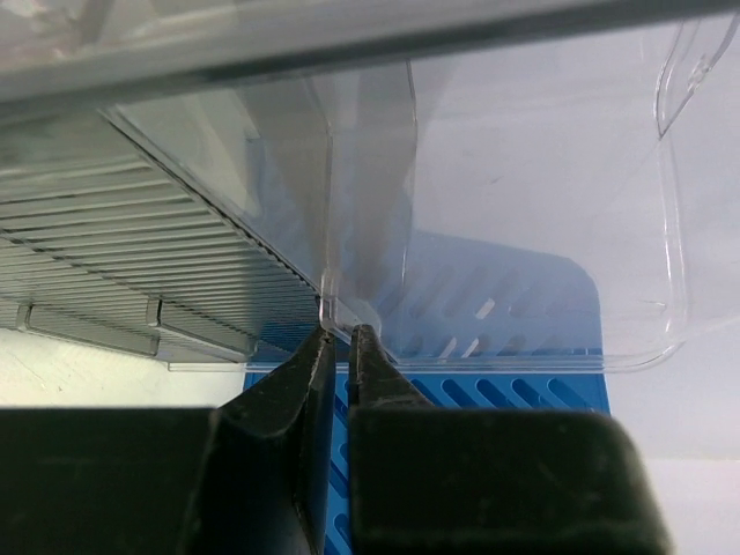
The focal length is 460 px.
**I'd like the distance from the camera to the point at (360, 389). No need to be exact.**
It's about 3 in away.

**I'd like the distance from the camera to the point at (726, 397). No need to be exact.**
It's about 24 in away.

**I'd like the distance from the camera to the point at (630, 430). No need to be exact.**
It's about 27 in away.

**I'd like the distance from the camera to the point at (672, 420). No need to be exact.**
It's about 26 in away.

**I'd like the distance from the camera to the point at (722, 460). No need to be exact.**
It's about 28 in away.

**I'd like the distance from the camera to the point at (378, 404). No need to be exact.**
It's about 3 in away.

